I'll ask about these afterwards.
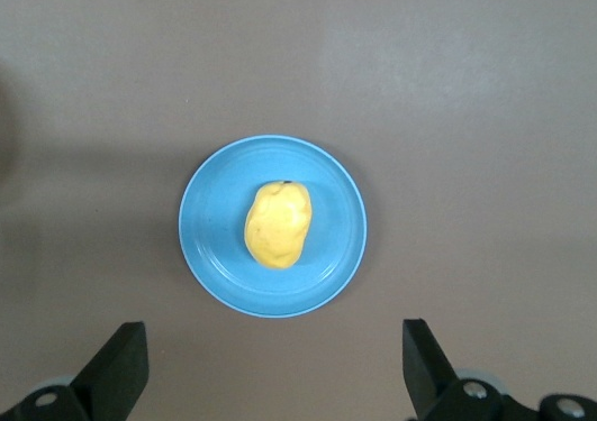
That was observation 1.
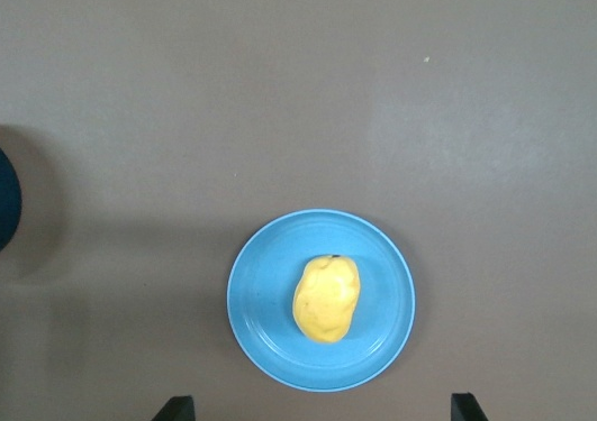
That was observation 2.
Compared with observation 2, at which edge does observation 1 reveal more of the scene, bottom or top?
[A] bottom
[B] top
A
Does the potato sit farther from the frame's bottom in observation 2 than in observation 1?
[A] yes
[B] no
B
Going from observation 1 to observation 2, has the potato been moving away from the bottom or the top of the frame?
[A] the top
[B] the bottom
A
